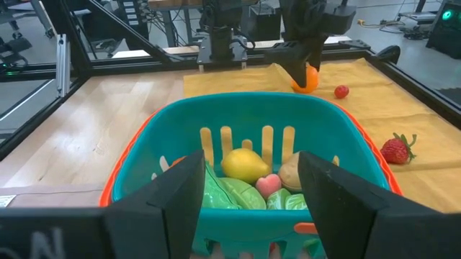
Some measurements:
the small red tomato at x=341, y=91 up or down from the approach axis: down
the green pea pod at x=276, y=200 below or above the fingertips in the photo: below
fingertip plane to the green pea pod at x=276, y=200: 10 centimetres
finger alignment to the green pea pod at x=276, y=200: 4 centimetres to the right; 9 centimetres down
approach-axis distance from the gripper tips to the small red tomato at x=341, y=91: 34 centimetres
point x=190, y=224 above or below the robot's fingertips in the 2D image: below
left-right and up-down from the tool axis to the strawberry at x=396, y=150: 20 centimetres to the right; 8 centimetres down
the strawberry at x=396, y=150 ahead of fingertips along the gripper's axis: 18 centimetres
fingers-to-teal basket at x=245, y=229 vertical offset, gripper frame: 6 centimetres down
